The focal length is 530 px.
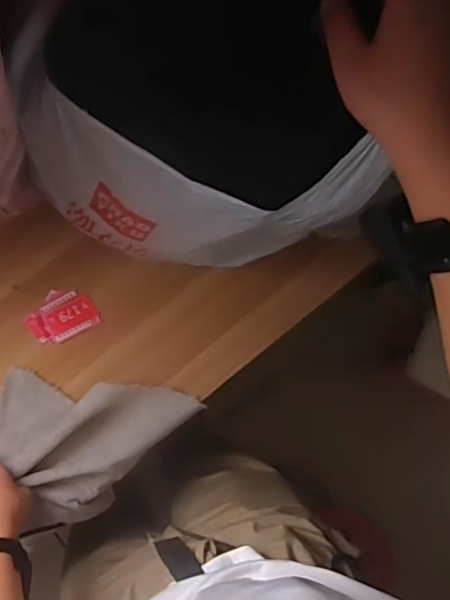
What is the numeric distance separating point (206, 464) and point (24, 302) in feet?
1.55

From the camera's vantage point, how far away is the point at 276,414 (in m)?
1.05

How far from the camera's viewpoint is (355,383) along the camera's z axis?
39.92 inches

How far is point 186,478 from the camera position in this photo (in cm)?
96.3

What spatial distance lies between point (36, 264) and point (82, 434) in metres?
0.24

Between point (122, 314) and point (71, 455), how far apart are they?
0.21 m

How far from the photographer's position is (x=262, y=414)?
1.06m

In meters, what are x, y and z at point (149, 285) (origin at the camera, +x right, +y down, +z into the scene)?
(-0.114, -0.015, 0.742)

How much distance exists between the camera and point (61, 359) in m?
0.70

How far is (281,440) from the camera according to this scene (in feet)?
3.43

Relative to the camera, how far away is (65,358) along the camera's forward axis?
0.70 m

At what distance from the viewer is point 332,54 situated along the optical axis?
42.6 cm

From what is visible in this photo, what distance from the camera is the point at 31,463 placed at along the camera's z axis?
648mm

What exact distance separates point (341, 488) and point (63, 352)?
0.58m

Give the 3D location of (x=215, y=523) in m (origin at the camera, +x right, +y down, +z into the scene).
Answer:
(-0.018, 0.273, 0.633)

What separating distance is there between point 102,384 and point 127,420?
6.3cm

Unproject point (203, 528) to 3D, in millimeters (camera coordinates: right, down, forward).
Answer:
(-32, 276, 623)
